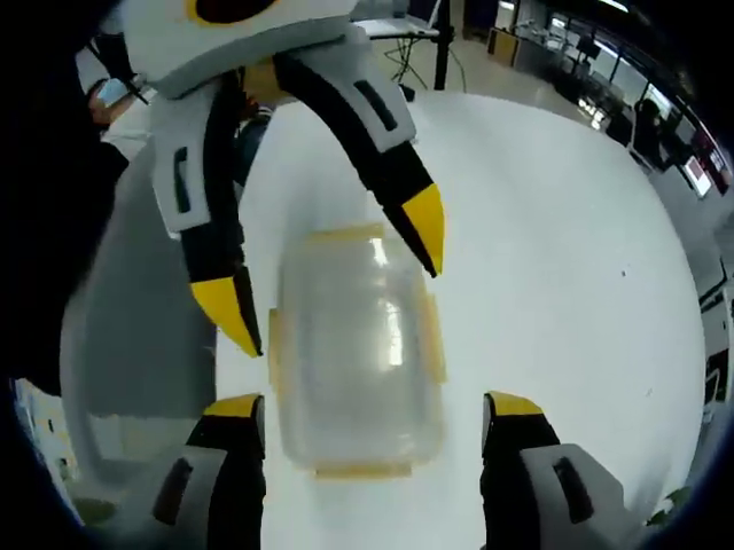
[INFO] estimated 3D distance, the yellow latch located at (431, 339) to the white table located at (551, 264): 18.6 centimeters
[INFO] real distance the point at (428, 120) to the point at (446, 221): 23.7 centimeters
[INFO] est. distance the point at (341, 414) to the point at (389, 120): 22.2 centimeters
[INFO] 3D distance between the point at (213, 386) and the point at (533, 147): 64.1 centimeters
